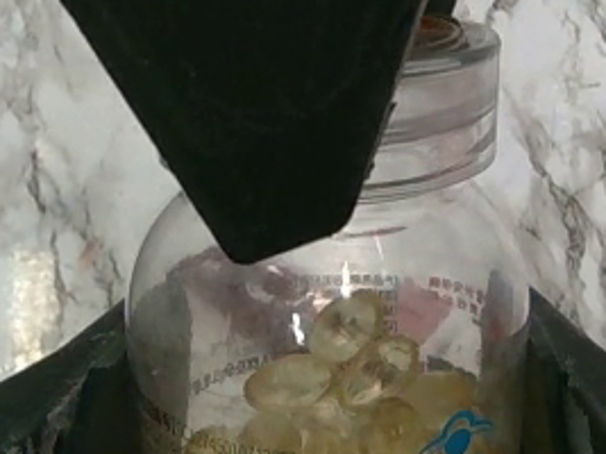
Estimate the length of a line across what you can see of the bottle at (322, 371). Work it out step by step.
Physical size ≈ 4.6 cm
Opposite edges: (132, 371), (520, 371)
Size in pixels = 520 - 132 = 388 px
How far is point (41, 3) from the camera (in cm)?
43.1
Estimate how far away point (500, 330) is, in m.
0.105
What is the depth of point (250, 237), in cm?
8.2
